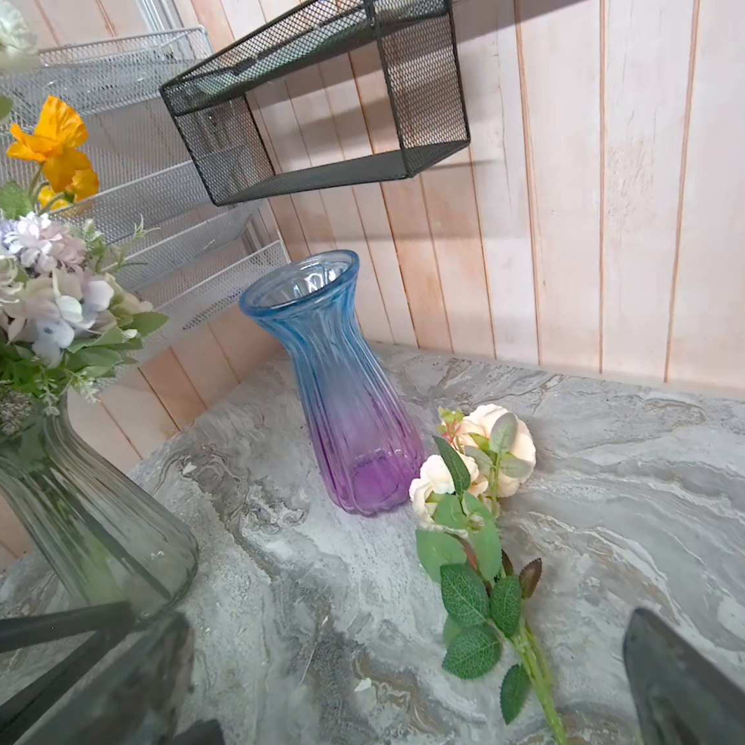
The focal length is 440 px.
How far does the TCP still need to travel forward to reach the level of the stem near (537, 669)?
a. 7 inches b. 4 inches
b
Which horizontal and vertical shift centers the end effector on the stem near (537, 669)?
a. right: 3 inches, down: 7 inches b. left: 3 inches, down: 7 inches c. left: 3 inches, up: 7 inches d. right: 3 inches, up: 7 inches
a
